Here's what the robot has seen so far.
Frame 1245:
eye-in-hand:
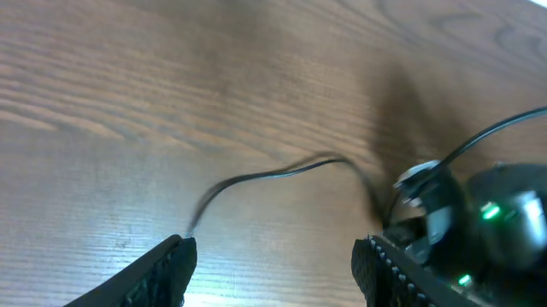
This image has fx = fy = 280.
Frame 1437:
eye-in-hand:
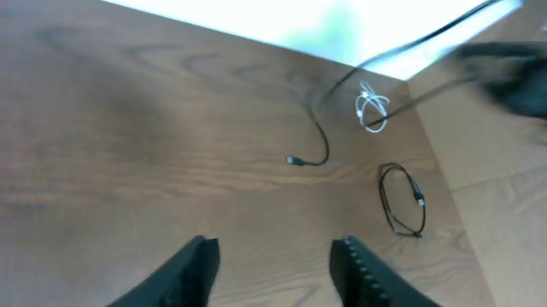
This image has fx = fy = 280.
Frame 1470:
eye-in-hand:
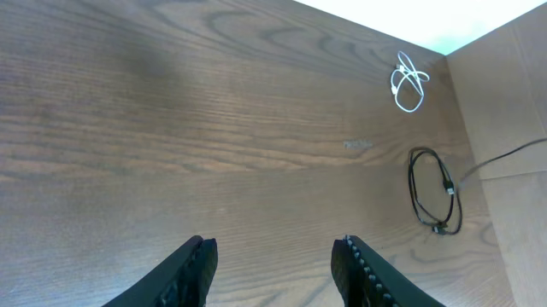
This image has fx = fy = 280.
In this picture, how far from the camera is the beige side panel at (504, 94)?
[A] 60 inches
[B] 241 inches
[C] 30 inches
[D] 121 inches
C
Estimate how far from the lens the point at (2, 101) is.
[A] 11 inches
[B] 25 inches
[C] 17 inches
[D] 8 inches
A
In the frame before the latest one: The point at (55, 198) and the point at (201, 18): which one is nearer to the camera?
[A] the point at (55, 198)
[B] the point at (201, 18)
A
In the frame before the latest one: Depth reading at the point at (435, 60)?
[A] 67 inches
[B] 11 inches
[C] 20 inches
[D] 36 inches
D
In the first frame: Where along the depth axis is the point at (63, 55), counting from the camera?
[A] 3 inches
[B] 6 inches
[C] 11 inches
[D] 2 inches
C
